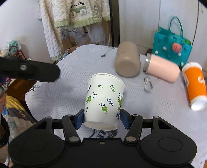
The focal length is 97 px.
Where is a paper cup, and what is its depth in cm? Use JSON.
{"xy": [103, 102], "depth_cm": 12.1}
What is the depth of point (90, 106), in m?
0.123
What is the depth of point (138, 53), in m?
0.251
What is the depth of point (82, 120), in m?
0.118
